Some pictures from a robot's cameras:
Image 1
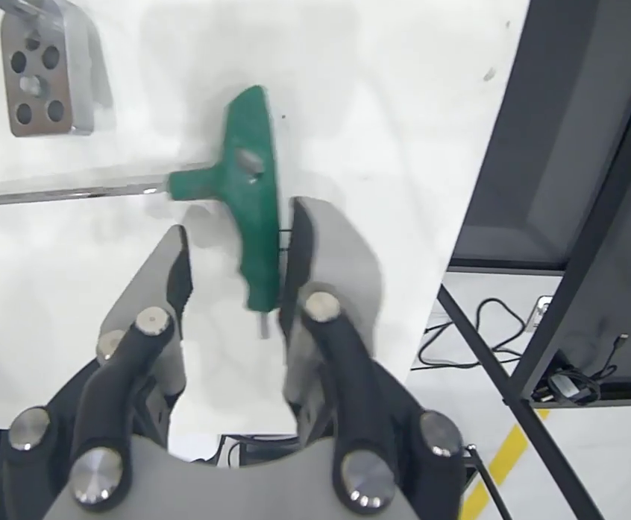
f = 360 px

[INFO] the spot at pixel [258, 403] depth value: 21.0 cm
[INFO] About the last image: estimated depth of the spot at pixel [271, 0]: 9.8 cm
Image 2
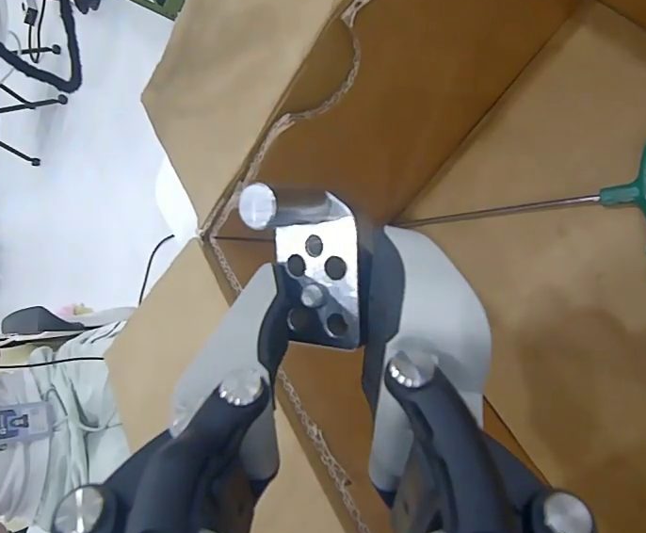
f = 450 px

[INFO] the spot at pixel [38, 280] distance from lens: 268.0 cm
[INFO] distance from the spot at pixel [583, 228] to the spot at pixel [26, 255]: 326.7 cm
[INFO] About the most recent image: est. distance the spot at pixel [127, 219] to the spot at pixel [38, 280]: 115.9 cm
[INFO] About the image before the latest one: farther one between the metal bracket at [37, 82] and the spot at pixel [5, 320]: the spot at pixel [5, 320]
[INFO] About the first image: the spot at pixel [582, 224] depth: 86.1 cm
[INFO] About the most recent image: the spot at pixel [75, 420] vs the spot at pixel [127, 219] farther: the spot at pixel [127, 219]
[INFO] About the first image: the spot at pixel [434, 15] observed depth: 10.9 cm
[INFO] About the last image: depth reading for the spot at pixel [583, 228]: 25.6 cm
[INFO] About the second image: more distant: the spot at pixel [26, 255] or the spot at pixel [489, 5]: the spot at pixel [26, 255]
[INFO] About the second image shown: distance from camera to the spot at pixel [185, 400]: 8.7 cm
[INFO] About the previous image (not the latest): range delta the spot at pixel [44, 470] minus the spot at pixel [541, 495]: -155.6 cm
